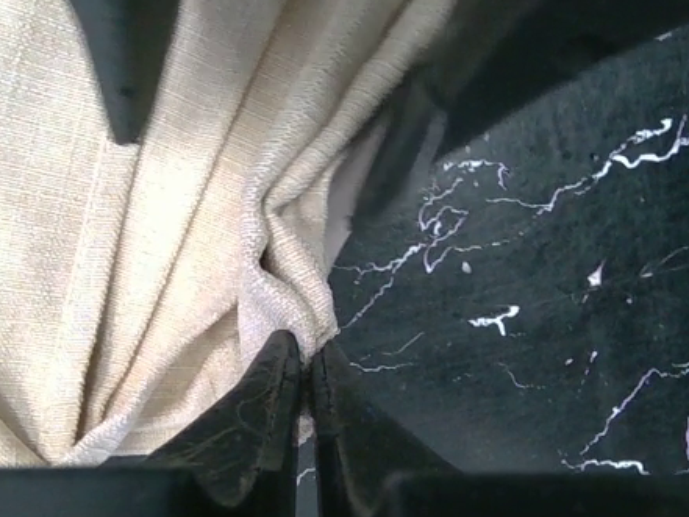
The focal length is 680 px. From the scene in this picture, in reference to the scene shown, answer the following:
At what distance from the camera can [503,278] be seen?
0.212 metres

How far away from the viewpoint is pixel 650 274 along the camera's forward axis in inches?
8.65

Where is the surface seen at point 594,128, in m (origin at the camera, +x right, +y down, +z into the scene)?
(0.076, -0.039, 0.209)

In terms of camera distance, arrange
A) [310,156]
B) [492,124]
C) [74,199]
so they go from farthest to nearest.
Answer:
[74,199] > [310,156] > [492,124]

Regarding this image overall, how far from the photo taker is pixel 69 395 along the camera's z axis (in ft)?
0.585

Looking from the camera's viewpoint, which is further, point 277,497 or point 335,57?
point 335,57

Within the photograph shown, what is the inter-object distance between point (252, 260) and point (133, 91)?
1.66 inches

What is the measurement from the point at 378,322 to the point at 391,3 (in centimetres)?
9.1

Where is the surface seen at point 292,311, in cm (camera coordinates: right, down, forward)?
(-1.1, 1.1, 13.9)

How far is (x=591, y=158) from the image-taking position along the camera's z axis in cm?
21.0

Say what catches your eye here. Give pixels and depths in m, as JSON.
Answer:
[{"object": "napkin", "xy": [57, 200], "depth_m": 0.175}]

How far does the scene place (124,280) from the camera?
18.3cm

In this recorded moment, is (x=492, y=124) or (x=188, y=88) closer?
(x=492, y=124)

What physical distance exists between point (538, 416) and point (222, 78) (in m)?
0.144

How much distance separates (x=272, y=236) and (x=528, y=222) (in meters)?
0.096

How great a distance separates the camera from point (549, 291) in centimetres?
21.5

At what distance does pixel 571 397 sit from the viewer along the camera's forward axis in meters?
0.222

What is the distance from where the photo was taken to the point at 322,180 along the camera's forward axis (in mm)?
157
